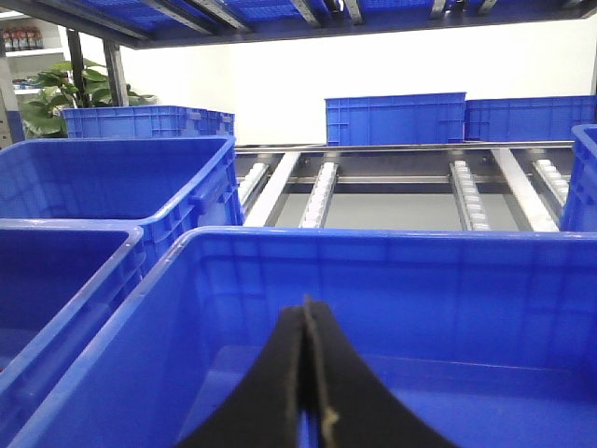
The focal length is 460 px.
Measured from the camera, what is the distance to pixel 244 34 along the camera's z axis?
2107 millimetres

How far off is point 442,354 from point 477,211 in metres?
0.396

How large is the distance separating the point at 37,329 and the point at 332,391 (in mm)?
646

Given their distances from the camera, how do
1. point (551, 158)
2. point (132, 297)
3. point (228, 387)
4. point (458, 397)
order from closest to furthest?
point (132, 297) < point (458, 397) < point (228, 387) < point (551, 158)

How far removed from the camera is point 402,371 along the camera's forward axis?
19.71 inches

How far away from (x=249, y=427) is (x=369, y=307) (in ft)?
1.442

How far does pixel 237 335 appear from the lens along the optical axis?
54.5cm

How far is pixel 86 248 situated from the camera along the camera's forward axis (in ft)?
1.748

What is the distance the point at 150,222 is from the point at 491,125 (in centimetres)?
153.4

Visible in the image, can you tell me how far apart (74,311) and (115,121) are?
1359 mm

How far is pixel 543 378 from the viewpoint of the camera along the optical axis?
18.82 inches

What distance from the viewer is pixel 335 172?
1.096m

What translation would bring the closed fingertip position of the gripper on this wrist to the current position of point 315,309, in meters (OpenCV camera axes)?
(0.002, -0.009, -0.007)

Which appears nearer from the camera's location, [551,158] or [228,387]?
[228,387]

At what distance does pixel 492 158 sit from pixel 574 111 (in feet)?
2.855

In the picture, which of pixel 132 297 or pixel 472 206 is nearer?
pixel 132 297

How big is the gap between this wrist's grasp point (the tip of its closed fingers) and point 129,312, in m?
0.302

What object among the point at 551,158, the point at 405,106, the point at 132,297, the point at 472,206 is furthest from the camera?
the point at 405,106

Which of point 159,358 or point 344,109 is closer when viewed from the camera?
point 159,358

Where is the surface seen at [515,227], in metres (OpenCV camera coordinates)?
(0.391, 0.025, 0.822)

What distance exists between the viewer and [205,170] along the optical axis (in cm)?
66.1

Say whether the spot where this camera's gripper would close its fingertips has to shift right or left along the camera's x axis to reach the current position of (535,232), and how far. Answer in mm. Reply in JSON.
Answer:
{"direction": "right", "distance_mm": 223}

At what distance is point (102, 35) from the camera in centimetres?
191.1

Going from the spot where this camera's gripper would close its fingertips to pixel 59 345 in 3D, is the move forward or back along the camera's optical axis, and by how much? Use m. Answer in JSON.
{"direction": "forward", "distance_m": 0.251}

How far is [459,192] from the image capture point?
3.031 ft

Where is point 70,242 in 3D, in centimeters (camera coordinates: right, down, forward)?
(-25.9, 3.3, 53.2)

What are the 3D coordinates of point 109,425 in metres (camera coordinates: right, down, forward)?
(-0.139, 0.158, 0.346)
